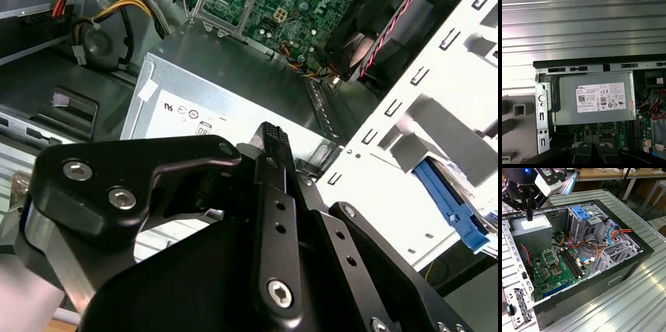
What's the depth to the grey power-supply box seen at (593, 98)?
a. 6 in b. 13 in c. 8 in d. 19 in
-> c
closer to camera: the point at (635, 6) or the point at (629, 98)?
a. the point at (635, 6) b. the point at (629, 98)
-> b
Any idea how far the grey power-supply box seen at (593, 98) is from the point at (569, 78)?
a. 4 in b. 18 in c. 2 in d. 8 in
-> c
